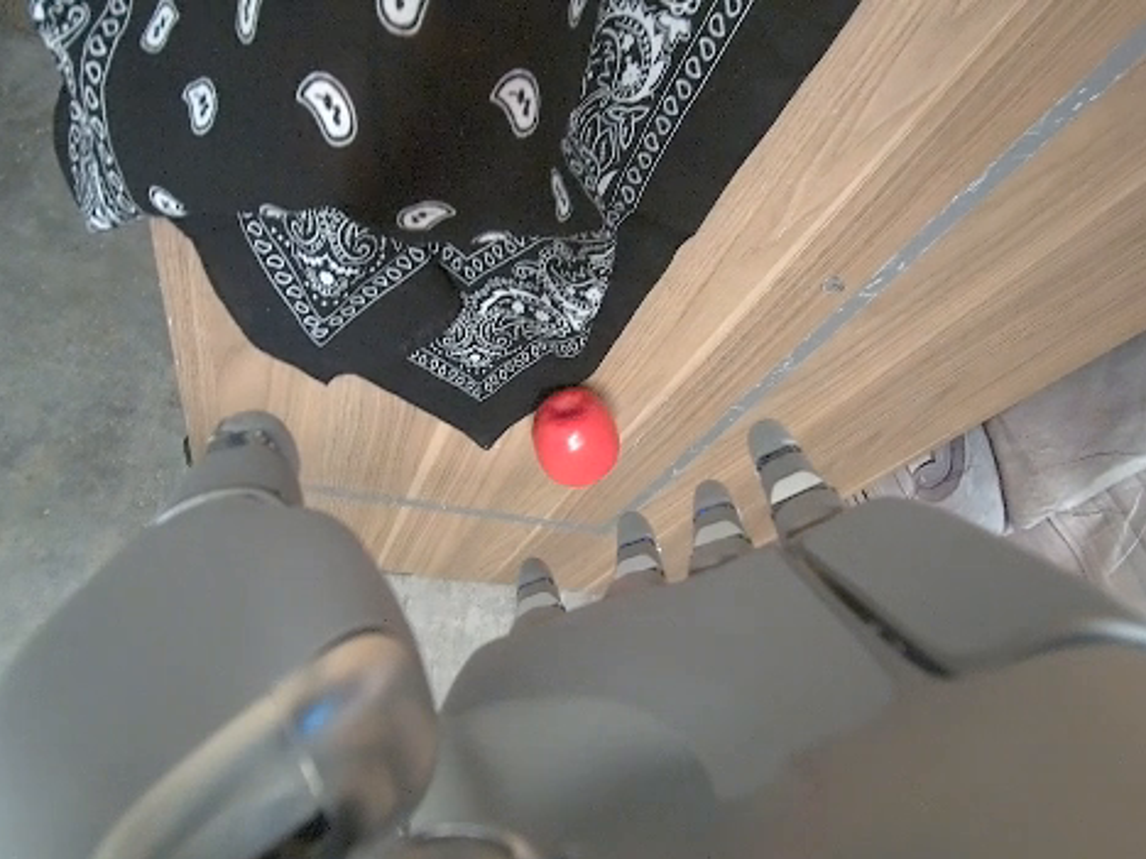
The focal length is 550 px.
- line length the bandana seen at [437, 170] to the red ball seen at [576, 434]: 0.276m.
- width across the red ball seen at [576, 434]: 0.073m.
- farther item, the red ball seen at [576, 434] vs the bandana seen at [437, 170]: The red ball.
